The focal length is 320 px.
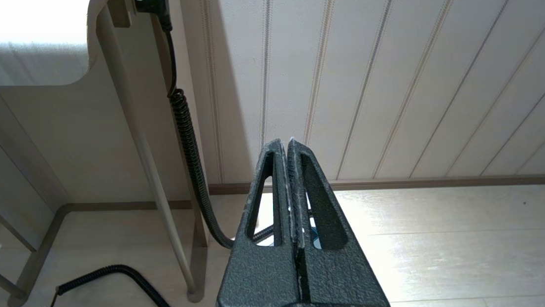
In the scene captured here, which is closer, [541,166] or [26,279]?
[26,279]

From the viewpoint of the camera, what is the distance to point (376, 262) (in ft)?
2.92

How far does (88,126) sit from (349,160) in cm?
72.8

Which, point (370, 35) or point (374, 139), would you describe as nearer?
point (370, 35)

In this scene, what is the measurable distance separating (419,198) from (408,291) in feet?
1.00

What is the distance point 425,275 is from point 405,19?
641mm

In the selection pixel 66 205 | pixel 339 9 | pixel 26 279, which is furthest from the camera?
pixel 66 205

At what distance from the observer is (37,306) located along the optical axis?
2.522ft

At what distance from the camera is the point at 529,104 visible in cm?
87.5

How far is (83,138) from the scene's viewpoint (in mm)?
740

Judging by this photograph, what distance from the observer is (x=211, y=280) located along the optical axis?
0.81 m

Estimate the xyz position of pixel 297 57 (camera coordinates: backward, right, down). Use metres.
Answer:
(-0.720, 0.055, -0.215)

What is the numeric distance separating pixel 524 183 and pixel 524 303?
0.42 metres

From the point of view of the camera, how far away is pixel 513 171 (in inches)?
42.80

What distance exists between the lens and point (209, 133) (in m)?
0.88

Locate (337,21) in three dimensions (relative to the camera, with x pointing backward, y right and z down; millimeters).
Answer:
(-668, 133, -272)

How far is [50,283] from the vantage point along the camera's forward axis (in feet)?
2.62
